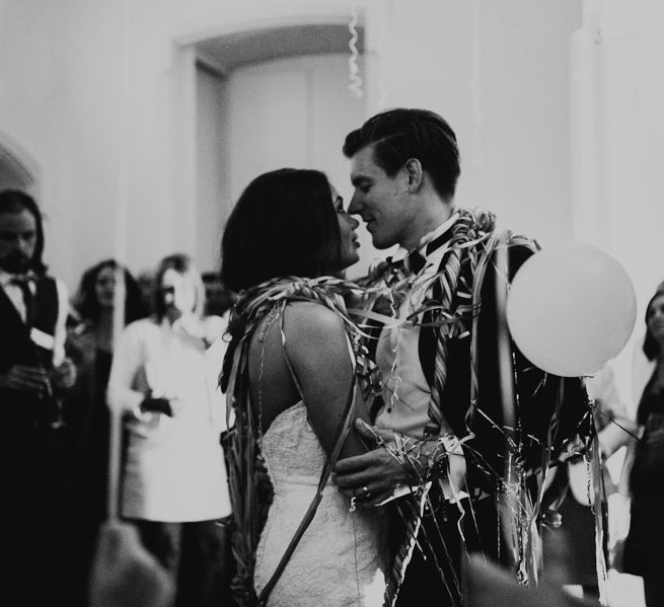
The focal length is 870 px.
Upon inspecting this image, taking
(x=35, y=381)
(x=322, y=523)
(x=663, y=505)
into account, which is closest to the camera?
(x=663, y=505)

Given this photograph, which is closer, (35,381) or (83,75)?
(35,381)

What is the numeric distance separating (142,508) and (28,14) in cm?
291

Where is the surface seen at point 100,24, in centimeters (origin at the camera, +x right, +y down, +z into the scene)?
(-122, -147, 464)

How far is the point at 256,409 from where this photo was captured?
1.47 metres

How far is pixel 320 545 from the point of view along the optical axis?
138cm

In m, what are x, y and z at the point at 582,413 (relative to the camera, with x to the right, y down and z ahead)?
(0.48, 0.21, 1.66)

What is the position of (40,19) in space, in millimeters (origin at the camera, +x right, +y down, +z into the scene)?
(-1513, -1471, 4568)

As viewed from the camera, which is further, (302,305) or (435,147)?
(435,147)

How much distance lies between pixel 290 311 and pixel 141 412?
1.59 meters

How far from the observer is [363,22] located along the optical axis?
13.8ft

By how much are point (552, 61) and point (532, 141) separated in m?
0.34

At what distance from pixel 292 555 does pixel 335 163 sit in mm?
3259

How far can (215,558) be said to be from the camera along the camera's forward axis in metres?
2.97

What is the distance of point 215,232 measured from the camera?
4857 mm

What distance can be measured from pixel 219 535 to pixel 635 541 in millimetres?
1390

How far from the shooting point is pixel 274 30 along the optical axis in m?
4.46

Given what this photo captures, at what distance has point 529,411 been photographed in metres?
1.63

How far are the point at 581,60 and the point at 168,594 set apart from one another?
2614mm

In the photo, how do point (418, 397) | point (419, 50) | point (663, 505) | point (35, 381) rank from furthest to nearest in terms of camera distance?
1. point (419, 50)
2. point (35, 381)
3. point (418, 397)
4. point (663, 505)

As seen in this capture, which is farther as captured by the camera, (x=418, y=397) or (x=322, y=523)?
(x=418, y=397)

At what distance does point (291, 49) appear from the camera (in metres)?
4.59

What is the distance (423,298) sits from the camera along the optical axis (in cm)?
163
